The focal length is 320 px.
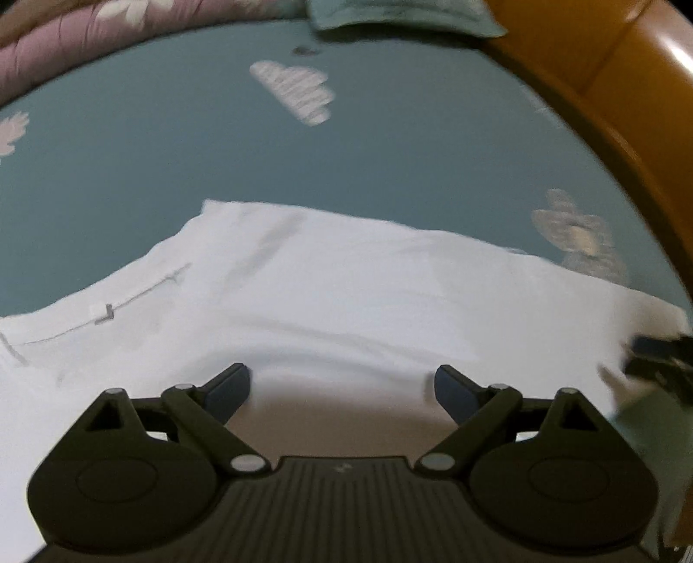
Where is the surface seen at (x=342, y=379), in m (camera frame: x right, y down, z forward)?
(-0.001, 0.046, 0.170)

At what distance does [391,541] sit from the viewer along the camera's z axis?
0.04 m

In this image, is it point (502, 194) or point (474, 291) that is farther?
point (502, 194)

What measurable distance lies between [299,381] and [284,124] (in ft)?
0.70

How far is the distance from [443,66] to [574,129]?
1.017 ft

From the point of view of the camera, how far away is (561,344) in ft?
0.72

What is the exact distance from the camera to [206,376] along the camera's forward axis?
15.4cm

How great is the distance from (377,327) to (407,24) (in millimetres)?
547

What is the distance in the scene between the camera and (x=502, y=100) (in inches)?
16.23

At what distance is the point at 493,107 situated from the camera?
0.39 metres

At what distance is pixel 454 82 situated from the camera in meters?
0.39

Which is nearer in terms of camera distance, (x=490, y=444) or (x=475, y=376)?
(x=490, y=444)

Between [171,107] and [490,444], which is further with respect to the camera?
[171,107]

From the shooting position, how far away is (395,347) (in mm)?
186

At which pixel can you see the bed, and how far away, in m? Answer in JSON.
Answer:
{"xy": [347, 143], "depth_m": 0.259}

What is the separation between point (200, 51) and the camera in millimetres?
300

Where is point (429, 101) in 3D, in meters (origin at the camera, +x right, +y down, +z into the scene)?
(0.102, -0.232, 0.336)

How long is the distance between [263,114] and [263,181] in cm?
8.9
